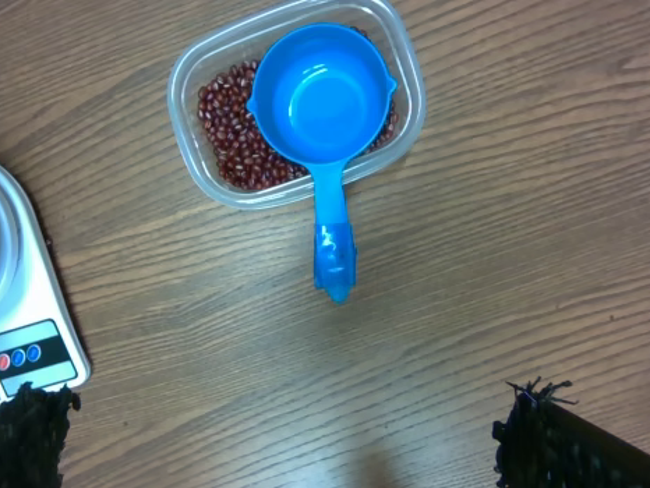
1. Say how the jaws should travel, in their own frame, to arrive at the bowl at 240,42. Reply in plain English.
Relative to the gripper's fingertips, the bowl at 240,42 is positioned 34 mm left, 71 mm up and 252 mm forward.
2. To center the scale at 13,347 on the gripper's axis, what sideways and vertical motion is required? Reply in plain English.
The alignment correction needed for the scale at 13,347 in the gripper's own frame is 230 mm left and 157 mm down.
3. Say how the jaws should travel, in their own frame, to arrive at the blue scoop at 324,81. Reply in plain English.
Relative to the gripper's fingertips, the blue scoop at 324,81 is positioned 22 mm right, 46 mm up and 271 mm forward.
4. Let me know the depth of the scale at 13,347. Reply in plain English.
The z-distance from the camera to the scale is 370 mm.
